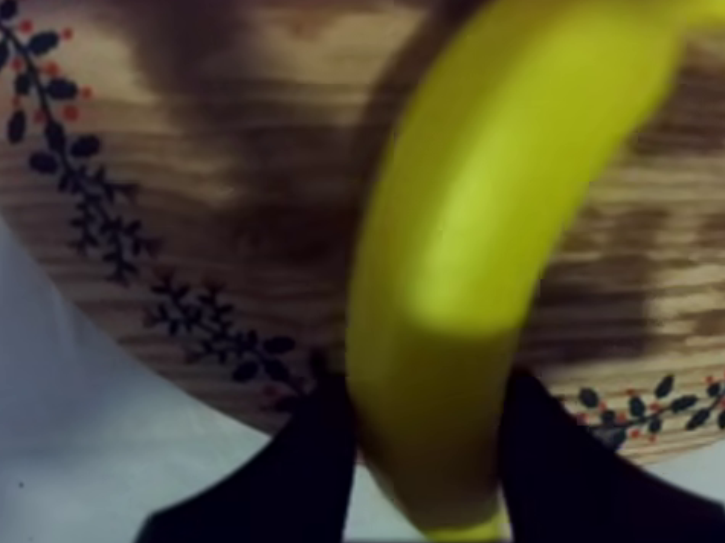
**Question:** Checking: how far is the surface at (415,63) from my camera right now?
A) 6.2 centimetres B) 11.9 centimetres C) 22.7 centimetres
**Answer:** B) 11.9 centimetres

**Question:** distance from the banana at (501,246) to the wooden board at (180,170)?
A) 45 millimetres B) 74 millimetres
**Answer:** B) 74 millimetres

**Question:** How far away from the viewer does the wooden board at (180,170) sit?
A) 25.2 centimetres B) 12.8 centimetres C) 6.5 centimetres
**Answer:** B) 12.8 centimetres

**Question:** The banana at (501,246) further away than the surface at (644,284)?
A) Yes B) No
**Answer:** B) No

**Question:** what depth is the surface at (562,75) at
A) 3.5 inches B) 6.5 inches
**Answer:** A) 3.5 inches

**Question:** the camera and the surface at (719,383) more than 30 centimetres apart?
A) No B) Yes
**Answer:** A) No

